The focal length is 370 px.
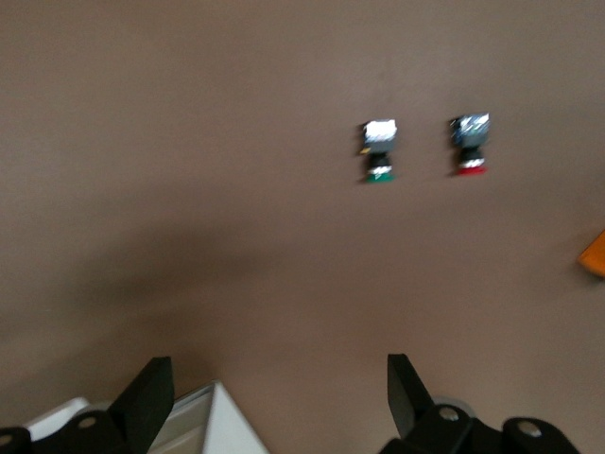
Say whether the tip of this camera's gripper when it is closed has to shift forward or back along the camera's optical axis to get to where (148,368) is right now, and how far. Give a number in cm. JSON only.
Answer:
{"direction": "back", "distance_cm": 2.6}

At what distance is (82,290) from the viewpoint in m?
0.501

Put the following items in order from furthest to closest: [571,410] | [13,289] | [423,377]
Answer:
[571,410] > [423,377] > [13,289]

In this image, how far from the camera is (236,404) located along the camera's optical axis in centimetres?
57.1

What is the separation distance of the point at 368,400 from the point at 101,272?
450 mm

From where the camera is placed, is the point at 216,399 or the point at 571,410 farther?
the point at 571,410

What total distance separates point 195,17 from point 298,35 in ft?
0.410

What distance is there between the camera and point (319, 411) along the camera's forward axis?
0.589 meters

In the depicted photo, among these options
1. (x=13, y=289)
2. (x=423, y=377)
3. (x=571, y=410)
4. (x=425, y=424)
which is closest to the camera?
(x=425, y=424)

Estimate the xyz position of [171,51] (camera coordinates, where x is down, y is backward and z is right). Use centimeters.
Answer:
(-21.5, -44.1, -16.2)

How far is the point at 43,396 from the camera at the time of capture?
0.532 meters

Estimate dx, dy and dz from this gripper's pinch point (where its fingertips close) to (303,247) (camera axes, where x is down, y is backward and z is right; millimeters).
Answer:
(-33, -355, 10)

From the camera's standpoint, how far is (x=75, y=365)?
526mm

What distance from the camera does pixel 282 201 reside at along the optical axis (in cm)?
50.0

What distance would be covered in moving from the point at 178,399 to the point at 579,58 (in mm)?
748

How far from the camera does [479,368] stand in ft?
1.962

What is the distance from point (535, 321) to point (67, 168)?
0.722 m

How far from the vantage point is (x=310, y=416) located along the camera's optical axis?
0.589 m

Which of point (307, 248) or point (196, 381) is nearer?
point (307, 248)

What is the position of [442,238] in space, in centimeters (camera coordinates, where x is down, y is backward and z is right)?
(1.5, -53.5, 20.2)

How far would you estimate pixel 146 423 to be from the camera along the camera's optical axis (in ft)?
0.406

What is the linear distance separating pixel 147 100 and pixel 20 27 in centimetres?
15.5

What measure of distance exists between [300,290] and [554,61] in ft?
1.534

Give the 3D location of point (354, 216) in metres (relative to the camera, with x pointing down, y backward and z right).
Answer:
(-0.017, -0.514, 0.070)

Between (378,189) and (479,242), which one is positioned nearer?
(378,189)

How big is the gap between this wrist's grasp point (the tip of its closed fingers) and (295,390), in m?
0.454

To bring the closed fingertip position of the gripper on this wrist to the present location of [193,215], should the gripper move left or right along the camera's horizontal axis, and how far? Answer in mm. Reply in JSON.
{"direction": "left", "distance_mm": 139}
